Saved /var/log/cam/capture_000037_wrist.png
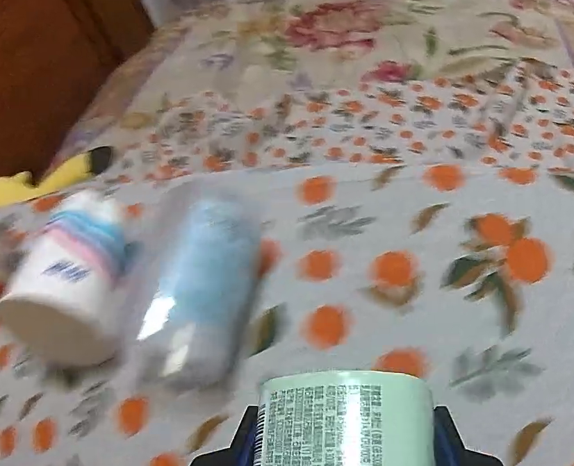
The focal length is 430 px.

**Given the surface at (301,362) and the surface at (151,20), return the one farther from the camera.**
surface at (151,20)

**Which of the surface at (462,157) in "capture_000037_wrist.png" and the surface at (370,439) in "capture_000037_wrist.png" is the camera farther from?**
surface at (462,157) in "capture_000037_wrist.png"

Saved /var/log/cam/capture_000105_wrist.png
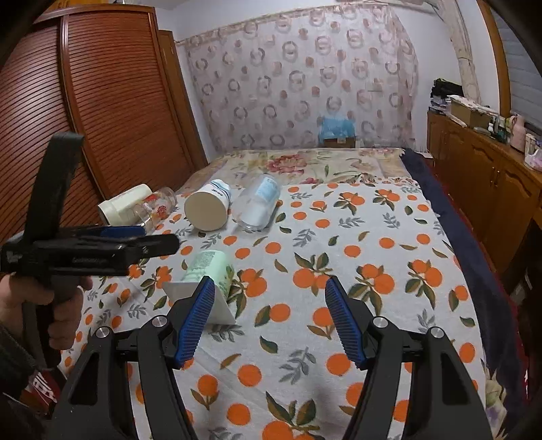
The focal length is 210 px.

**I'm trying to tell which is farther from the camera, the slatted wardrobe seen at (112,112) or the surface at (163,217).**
slatted wardrobe seen at (112,112)

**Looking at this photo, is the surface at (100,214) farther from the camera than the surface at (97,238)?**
yep

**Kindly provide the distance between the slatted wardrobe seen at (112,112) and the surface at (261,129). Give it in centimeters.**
159.7

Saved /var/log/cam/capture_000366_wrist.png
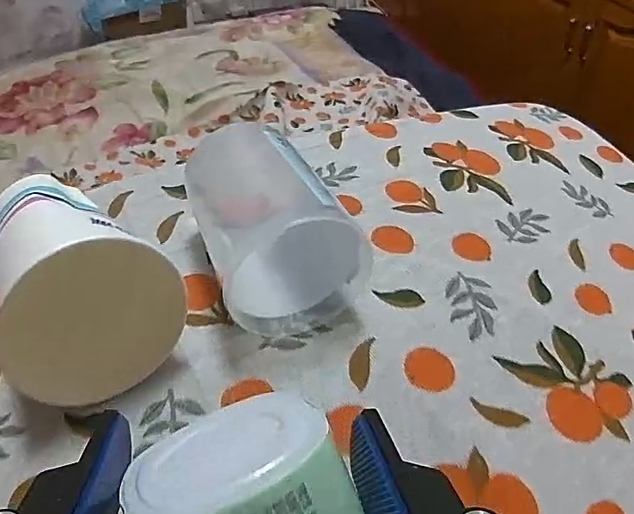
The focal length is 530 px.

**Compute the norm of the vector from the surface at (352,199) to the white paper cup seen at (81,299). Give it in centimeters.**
16.3

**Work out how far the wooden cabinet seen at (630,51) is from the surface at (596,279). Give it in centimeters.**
121.5

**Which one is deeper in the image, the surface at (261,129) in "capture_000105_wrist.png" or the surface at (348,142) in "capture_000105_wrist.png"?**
surface at (261,129) in "capture_000105_wrist.png"

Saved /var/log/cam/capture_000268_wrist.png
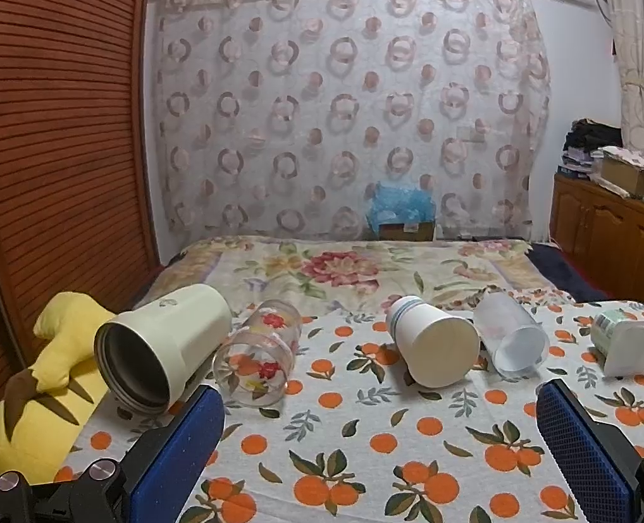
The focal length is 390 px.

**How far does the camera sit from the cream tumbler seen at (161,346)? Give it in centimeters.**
29.1

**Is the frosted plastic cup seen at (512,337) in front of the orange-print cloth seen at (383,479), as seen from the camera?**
nope

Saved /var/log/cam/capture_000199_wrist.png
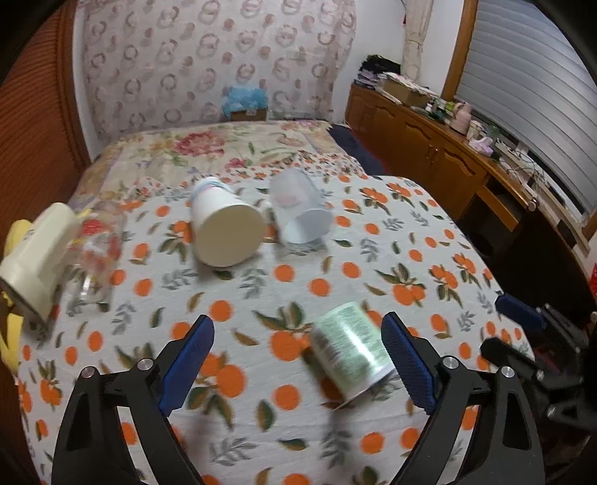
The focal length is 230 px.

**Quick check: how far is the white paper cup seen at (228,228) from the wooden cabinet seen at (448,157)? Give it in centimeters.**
142.9

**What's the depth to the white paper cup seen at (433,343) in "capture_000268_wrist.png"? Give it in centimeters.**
31.6

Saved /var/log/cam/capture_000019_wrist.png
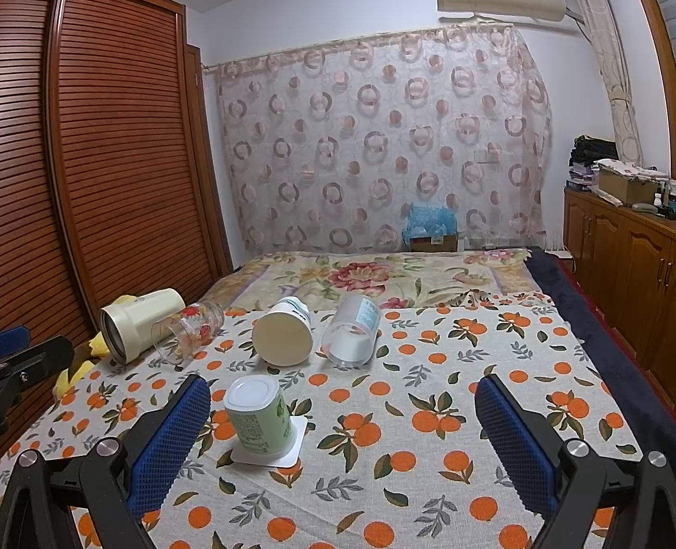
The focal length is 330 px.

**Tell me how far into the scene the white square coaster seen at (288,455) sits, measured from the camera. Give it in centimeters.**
24.9

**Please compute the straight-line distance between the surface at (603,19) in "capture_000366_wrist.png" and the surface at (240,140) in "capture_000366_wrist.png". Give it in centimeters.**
135.6

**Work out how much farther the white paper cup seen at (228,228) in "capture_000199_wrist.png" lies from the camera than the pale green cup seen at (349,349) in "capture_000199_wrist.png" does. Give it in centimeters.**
5.4

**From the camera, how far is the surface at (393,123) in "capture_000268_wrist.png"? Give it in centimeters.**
207.9

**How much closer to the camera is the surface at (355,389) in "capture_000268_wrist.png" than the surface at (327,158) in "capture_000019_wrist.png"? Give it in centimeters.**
183.9

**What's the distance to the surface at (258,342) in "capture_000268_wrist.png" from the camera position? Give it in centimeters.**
31.4

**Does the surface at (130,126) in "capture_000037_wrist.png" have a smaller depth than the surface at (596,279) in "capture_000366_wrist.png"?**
nope

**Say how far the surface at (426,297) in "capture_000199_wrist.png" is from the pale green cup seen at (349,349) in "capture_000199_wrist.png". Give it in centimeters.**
14.7

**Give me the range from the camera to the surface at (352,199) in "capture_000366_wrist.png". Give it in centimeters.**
28.2

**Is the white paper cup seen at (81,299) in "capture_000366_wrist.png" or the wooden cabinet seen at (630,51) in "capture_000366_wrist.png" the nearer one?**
white paper cup

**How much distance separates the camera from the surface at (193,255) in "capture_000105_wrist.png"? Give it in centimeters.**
29.3

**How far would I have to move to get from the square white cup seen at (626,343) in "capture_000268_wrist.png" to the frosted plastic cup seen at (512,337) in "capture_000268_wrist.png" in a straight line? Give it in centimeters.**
12.8

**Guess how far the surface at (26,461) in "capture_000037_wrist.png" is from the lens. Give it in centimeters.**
20.1

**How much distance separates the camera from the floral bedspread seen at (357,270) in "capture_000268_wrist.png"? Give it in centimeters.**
131.4

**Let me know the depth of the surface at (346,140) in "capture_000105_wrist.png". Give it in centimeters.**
168.8

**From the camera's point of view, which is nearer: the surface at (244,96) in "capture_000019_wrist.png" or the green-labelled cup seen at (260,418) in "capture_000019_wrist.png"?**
green-labelled cup seen at (260,418) in "capture_000019_wrist.png"

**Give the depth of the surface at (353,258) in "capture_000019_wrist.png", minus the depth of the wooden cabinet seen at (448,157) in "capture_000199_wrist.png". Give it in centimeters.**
50.3

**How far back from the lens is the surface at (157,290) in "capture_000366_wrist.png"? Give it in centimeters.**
17.6

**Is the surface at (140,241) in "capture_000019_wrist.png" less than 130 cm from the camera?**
yep

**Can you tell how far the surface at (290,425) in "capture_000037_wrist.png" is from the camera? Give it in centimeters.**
8.7

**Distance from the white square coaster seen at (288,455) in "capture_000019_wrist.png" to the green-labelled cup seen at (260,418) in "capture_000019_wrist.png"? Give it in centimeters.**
5.1

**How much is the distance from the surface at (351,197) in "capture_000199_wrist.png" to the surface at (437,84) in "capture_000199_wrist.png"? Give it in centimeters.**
196.0

